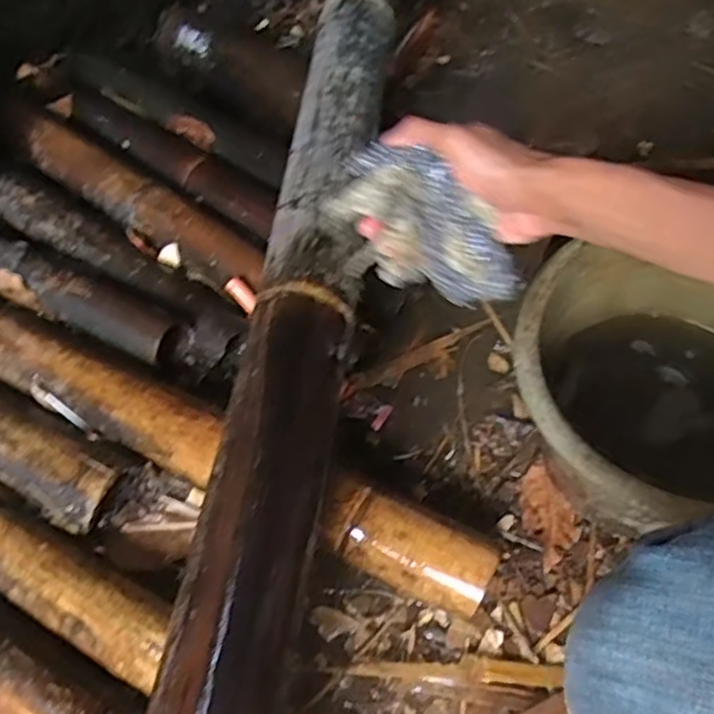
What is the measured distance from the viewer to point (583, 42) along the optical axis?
1.014 m

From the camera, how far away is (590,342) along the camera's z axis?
2.156 feet

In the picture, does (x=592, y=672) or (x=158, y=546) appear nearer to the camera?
(x=592, y=672)

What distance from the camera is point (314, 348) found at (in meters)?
0.556

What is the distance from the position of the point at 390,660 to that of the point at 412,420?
24.2 centimetres

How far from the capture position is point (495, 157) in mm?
439

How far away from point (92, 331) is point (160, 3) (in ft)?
2.137

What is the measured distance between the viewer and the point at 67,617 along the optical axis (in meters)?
0.537

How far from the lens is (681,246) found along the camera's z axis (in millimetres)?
403

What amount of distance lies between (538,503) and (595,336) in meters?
0.174

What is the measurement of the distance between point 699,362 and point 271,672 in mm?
475

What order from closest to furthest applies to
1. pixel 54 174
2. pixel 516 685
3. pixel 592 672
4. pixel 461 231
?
pixel 592 672 → pixel 461 231 → pixel 516 685 → pixel 54 174

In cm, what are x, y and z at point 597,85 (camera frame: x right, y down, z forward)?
(34.6, -39.0, 96.4)

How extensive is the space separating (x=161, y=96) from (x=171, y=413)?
53.6cm

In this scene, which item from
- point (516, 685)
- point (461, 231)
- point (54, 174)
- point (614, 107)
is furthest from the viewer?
point (614, 107)

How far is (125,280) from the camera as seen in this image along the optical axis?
768 mm

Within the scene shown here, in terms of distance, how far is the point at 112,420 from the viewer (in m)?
0.648

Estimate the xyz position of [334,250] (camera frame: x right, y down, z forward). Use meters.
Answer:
(-0.020, -0.094, 0.595)

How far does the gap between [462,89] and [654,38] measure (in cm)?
30.2

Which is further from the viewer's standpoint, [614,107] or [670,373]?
[614,107]

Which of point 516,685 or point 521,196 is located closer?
point 521,196

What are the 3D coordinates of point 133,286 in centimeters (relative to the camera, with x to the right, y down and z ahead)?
(-25.4, -8.1, 76.3)

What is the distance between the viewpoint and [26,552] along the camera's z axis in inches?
22.21
